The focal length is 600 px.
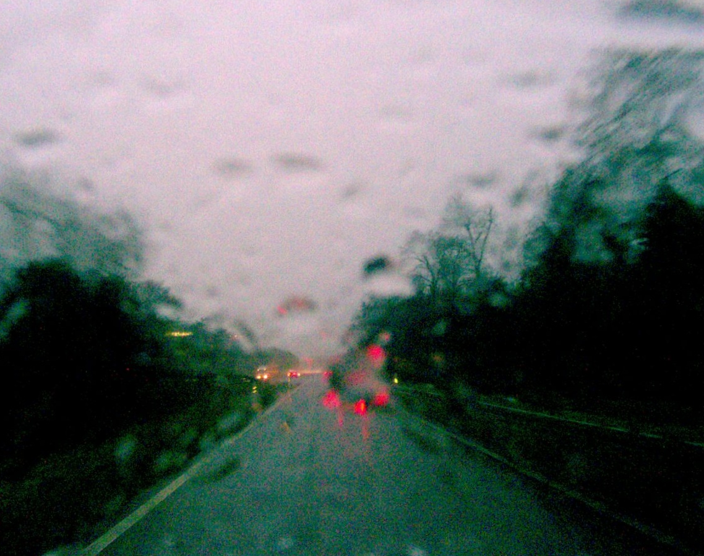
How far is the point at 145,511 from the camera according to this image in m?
6.16

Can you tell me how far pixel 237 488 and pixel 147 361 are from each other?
16012 millimetres

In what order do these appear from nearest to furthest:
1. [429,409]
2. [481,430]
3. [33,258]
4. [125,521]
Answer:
1. [125,521]
2. [481,430]
3. [33,258]
4. [429,409]

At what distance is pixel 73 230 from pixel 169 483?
40.5ft

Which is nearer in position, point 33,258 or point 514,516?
point 514,516

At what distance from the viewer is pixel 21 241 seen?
52.2ft

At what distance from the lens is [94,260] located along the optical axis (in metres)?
20.2

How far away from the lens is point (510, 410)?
1627 centimetres

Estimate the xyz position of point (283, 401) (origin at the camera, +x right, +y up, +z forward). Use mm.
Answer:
(-3414, -6059, 28889)

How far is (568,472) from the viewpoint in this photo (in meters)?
8.72

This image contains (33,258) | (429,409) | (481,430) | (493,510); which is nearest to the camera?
(493,510)

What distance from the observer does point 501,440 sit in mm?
11980

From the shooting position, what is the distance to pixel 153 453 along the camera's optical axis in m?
11.0

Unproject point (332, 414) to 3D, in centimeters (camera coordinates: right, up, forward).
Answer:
(-95, -621, 2687)

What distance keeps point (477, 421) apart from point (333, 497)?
908 cm

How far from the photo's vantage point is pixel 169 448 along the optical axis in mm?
11725

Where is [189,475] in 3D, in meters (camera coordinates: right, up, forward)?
(-2.42, -2.89, 8.45)

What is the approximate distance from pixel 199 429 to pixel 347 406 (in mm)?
12305

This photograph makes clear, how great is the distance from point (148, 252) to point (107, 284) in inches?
98.5

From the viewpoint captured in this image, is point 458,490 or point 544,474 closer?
point 458,490

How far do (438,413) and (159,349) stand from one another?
1177 cm

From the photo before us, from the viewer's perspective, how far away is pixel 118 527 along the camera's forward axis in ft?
18.2

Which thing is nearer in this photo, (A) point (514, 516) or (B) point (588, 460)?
(A) point (514, 516)
